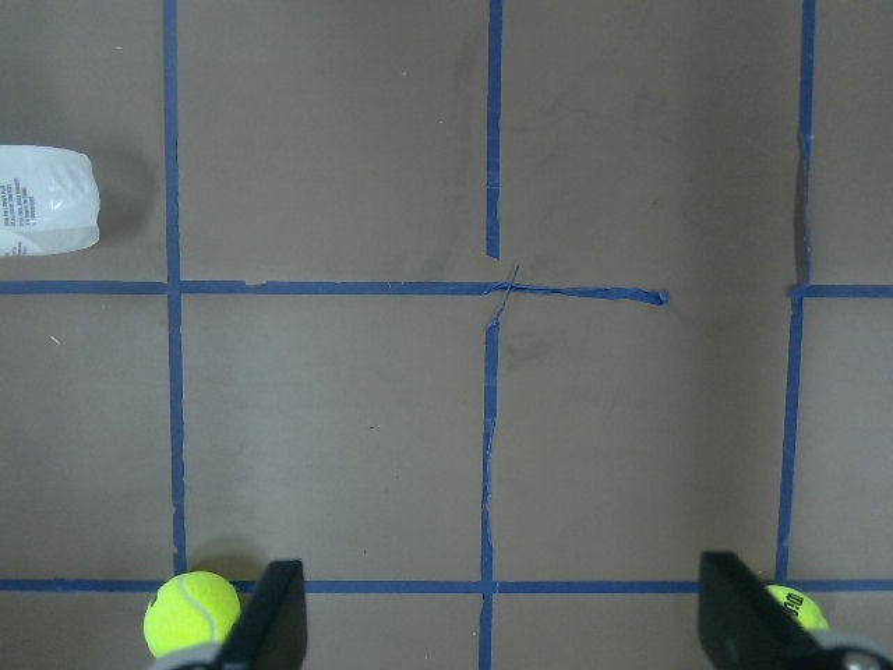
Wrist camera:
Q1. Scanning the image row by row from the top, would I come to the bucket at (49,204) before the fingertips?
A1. yes

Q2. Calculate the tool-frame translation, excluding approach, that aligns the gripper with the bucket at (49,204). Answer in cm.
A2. left: 27.5 cm and up: 11.7 cm

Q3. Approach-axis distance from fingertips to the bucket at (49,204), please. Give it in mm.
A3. 272 mm

